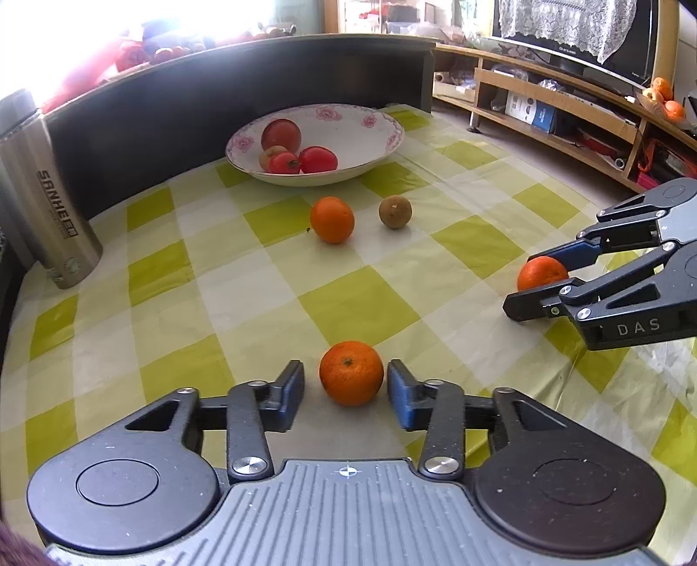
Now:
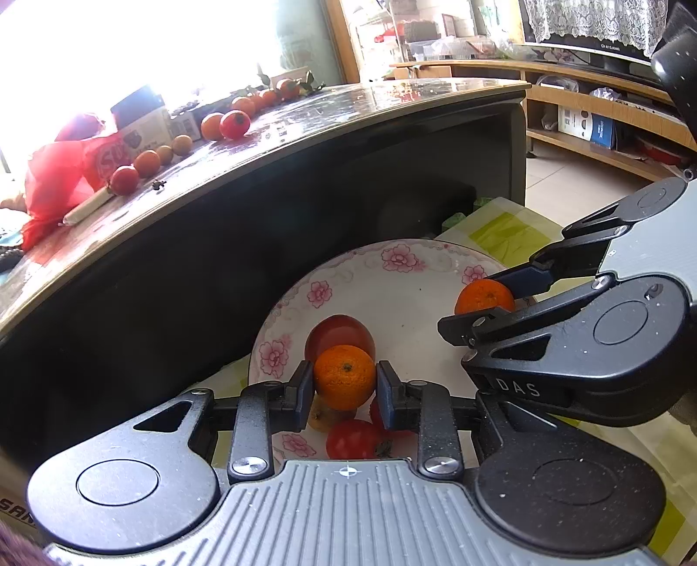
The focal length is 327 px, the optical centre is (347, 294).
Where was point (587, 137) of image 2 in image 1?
[529, 121]
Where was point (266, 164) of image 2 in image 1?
[264, 45]
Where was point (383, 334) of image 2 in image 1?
[309, 143]
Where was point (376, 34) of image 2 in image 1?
[362, 11]
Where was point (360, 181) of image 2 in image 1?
[311, 69]
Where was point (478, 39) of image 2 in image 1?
[452, 29]
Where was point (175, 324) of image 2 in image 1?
[187, 122]
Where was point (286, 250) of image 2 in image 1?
[262, 96]
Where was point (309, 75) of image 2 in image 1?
[293, 28]
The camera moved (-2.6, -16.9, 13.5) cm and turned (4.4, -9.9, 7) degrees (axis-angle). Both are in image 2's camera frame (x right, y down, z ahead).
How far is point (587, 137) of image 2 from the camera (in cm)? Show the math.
Match in image 1: (529, 121)
Lens distortion: too large to triangulate
Depth: about 82.8 cm
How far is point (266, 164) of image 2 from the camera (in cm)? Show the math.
Match in image 1: (264, 45)
Lens distortion: too large to triangulate
Depth: about 17.4 cm
